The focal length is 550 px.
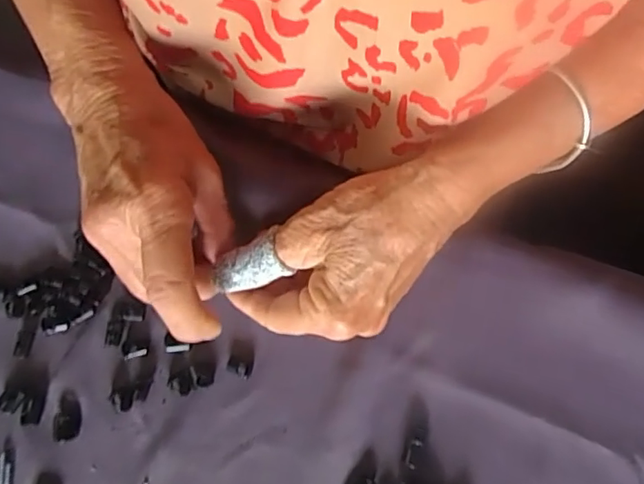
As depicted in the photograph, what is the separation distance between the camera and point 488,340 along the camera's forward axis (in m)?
0.31

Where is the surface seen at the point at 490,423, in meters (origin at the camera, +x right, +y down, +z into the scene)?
(0.092, 0.099, 0.301)

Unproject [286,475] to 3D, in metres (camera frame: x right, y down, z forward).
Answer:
(-0.019, 0.125, 0.298)

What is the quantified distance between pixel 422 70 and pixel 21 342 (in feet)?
0.86

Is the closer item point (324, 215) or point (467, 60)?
point (467, 60)

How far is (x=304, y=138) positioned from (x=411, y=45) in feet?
0.43

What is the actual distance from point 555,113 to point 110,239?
207 mm

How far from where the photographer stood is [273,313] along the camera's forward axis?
277 millimetres

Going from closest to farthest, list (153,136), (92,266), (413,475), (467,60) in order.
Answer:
(467,60)
(153,136)
(413,475)
(92,266)

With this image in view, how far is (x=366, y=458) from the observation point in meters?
0.30

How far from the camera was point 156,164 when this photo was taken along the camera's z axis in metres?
0.24

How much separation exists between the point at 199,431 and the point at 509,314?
0.604 feet

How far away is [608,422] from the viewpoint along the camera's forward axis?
0.29 metres

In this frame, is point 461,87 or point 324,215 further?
point 324,215

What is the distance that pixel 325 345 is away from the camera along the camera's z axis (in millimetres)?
310

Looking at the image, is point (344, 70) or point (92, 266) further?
point (92, 266)

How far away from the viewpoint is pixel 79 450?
306mm

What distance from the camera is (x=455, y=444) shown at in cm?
29.9

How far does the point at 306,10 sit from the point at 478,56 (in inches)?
2.83

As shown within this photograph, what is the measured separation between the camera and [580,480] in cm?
29.4

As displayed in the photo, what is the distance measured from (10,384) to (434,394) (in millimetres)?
236

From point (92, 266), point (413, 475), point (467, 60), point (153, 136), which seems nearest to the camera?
point (467, 60)

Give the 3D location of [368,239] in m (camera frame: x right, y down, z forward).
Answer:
(0.021, -0.001, 0.245)
